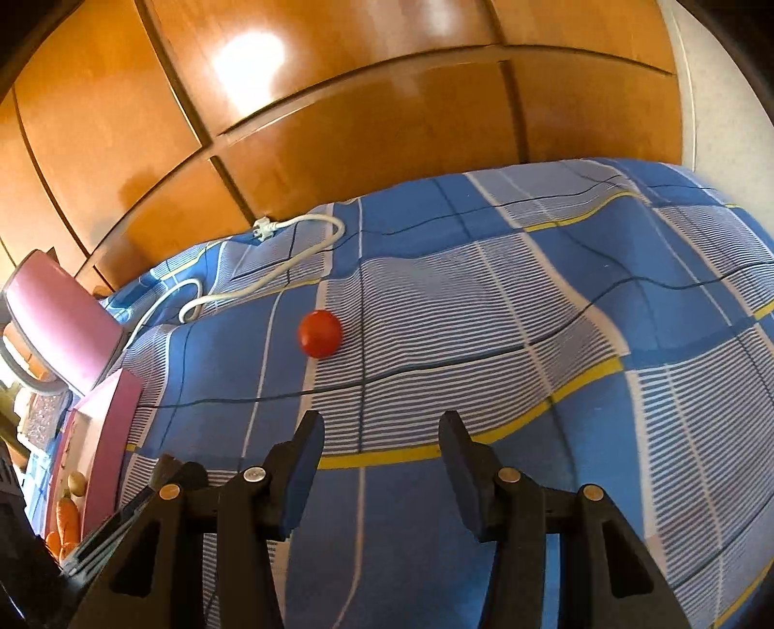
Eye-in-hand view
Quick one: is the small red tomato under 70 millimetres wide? yes
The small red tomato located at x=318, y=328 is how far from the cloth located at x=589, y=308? 163 millimetres
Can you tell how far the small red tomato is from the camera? 180 millimetres
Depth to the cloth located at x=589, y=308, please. 139 millimetres
